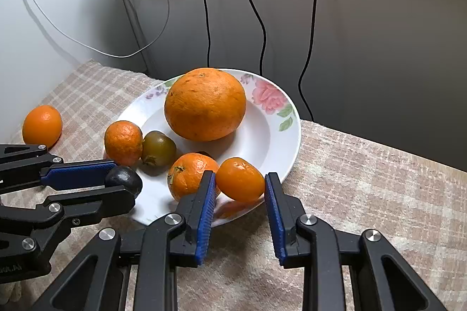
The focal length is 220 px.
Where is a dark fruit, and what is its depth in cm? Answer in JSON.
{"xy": [125, 176], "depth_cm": 11.6}
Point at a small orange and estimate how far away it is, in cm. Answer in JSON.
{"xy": [237, 178], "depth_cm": 11.2}
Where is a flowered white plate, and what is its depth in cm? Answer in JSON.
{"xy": [267, 138], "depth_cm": 18.0}
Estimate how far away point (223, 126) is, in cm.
17.0
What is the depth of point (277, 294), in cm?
10.7
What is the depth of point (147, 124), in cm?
21.5
